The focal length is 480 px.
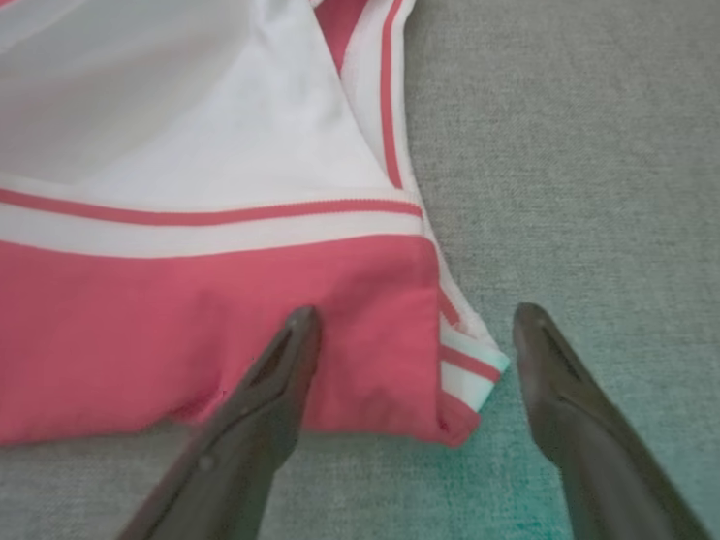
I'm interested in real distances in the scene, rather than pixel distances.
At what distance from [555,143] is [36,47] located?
0.487 ft

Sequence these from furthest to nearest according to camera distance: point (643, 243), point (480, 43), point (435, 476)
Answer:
point (480, 43), point (643, 243), point (435, 476)

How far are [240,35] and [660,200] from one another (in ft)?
0.46

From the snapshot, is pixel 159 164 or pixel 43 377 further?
pixel 159 164

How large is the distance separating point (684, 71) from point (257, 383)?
0.580ft

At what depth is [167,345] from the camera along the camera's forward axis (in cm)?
11.5

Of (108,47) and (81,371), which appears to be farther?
(108,47)

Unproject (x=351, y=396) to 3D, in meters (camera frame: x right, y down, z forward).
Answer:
(-0.002, 0.028, 0.105)

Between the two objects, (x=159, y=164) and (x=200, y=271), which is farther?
(x=159, y=164)

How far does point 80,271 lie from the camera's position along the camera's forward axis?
0.13 m

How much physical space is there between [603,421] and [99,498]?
4.33 inches

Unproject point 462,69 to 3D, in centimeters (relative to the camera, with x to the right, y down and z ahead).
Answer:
(3.5, -6.9, 16.2)

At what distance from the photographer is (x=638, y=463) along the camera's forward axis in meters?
0.06

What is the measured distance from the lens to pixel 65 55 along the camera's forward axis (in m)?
0.14

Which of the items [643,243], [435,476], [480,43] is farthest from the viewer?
[480,43]

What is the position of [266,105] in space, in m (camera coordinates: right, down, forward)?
(-0.027, -0.049, 0.146)

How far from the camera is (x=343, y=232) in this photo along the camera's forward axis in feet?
0.38

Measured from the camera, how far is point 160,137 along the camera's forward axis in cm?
14.6

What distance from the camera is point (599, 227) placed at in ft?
0.43

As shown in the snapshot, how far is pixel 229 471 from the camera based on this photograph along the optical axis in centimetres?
6.8

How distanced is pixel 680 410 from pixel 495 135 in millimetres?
94

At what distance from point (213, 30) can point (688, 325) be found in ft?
0.53

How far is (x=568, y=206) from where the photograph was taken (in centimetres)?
13.6
